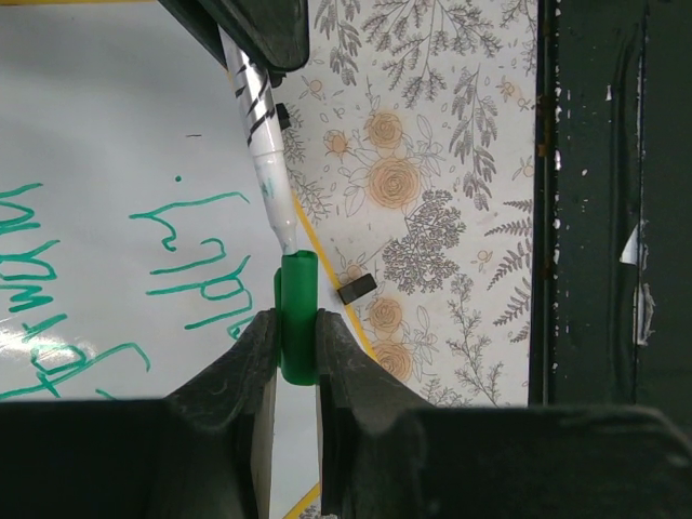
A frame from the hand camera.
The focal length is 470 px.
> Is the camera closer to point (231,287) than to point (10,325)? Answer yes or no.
no
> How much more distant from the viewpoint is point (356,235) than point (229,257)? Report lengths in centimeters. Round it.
around 8 cm
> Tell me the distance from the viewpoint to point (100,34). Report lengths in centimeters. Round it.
around 28 cm
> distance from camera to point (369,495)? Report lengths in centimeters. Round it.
around 5 cm
